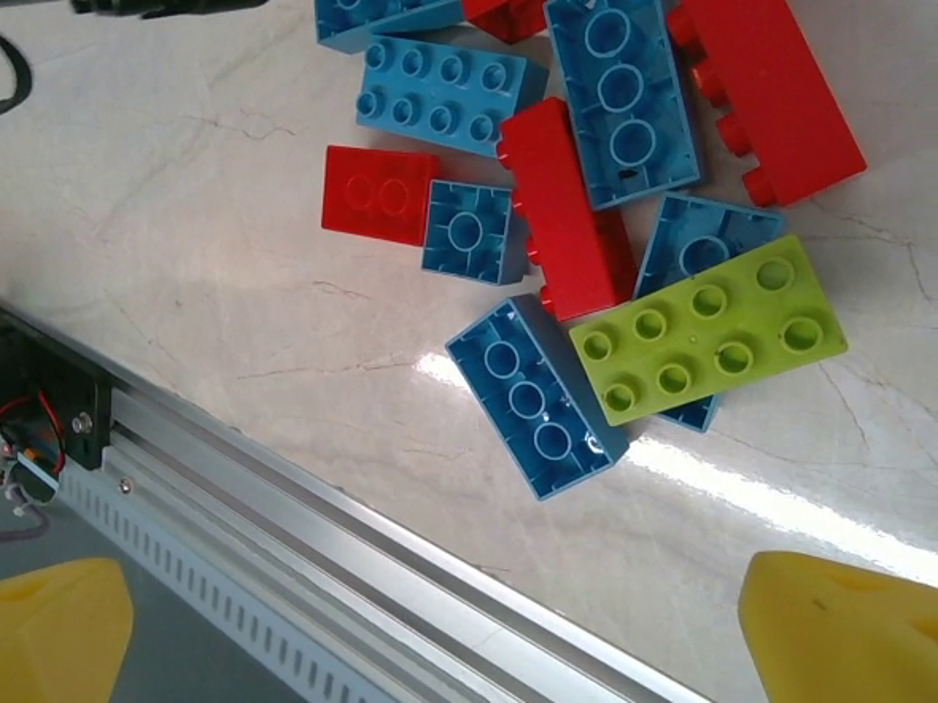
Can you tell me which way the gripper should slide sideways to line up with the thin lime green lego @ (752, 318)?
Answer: right
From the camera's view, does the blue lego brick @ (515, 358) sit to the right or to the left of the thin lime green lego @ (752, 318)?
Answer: left
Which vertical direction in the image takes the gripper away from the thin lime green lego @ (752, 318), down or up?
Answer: down
